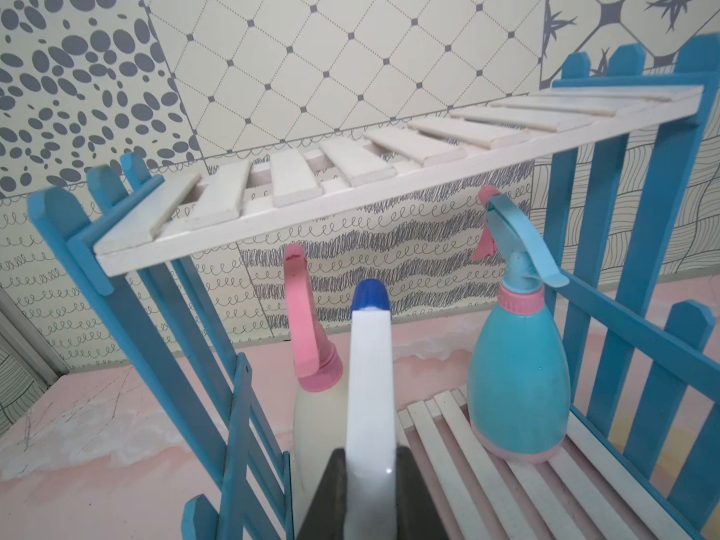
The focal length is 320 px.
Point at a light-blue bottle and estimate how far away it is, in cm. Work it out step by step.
Location: (517, 374)
Opposite edges: (515, 460), (528, 219)
Apparent size = sqrt((528 - 515)^2 + (460 - 219)^2) = 241 px
Physical size ≈ 18.9 cm
Distance from the camera = focal length * physical size / apparent size = 320 * 18.9 / 241 = 25.1 cm
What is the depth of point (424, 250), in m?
0.473
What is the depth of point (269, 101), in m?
0.377
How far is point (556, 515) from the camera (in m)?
0.247
